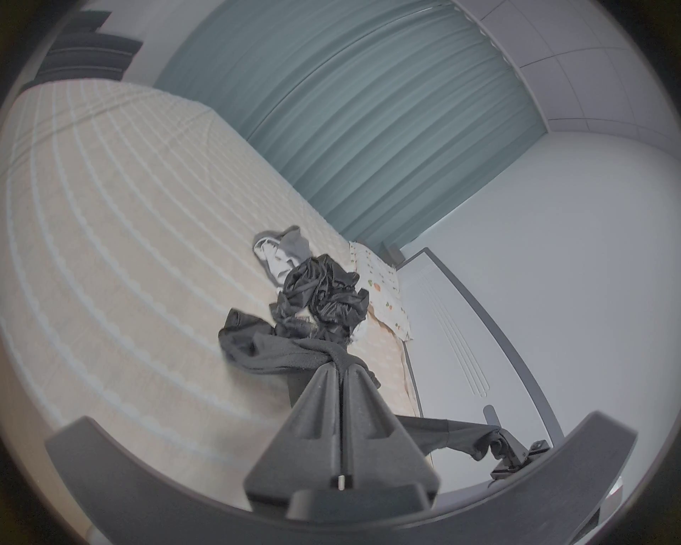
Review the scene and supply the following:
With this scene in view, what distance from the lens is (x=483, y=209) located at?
117.6 centimetres

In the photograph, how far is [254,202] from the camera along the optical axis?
0.660 m

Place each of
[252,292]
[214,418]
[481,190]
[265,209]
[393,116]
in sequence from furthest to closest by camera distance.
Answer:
[481,190] > [393,116] > [265,209] > [252,292] > [214,418]

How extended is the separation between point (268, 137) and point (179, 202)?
135.8 cm

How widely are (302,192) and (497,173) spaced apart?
74.31 inches

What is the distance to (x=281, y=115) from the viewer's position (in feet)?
3.946

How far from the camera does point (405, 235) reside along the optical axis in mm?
1697

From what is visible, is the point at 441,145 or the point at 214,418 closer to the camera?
the point at 214,418

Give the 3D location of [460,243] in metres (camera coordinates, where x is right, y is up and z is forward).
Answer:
(0.852, 0.200, 1.150)

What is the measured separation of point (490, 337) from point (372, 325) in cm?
51.0

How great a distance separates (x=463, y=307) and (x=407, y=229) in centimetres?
104.5

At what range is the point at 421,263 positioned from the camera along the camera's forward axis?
1.296 metres

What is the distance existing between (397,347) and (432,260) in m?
0.693

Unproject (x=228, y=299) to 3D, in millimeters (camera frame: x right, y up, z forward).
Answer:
(-229, -56, 343)

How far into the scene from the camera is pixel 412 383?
70.8cm

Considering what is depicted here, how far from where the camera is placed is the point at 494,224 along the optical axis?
1.001 metres

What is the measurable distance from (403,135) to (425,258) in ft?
3.358

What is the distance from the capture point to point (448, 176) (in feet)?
4.558

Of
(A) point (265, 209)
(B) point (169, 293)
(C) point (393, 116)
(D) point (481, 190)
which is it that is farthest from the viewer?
(D) point (481, 190)

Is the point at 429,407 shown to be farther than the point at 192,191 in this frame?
Yes

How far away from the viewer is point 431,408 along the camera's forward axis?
56.6cm

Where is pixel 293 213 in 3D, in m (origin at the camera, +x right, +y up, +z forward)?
(-0.234, 0.300, 0.913)

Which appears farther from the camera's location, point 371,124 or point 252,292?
point 371,124
